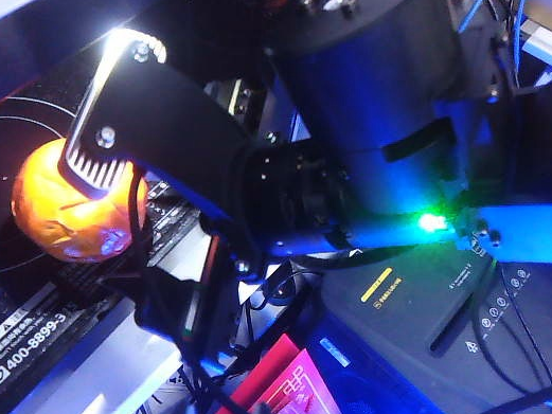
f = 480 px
Prompt: How far does the camera sit from the spot at pixel x=75, y=227?
1) 28.6 cm
2) 54.3 cm
Response: 1) 28.6 cm

Prompt: How far does the camera sit from the orange at x=60, y=211?
1) 28.3 cm
2) 9.6 cm
3) 48.7 cm
4) 16.4 cm
Response: 1) 28.3 cm

Prompt: How far does the camera sit from the spot at pixel x=38, y=241?
1) 18.8 cm
2) 44.5 cm
3) 28.9 cm
4) 12.3 cm
Response: 3) 28.9 cm

Prompt: How far does the camera sit from the spot at pixel x=21, y=55?
1) 14.3 cm
2) 9.4 cm
3) 6.1 cm
Response: 1) 14.3 cm

Prompt: How far does the camera sit from the spot at pixel x=503, y=299?
1) 22.9 cm
2) 68.5 cm
3) 118.5 cm
4) 39.6 cm
Response: 2) 68.5 cm

Prompt: How far does the camera sit from the spot at pixel x=107, y=22?
1) 91.4 cm
2) 16.6 cm
3) 29.3 cm
4) 51.8 cm
Response: 2) 16.6 cm

